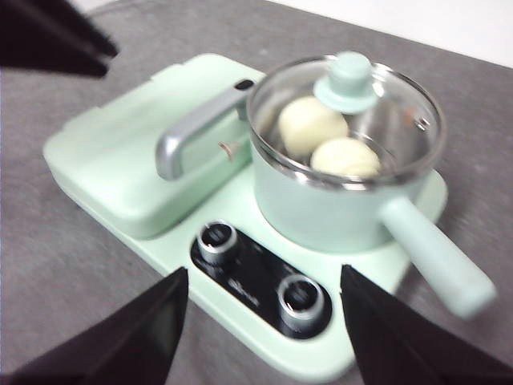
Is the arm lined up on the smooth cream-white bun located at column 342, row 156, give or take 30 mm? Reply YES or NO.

NO.

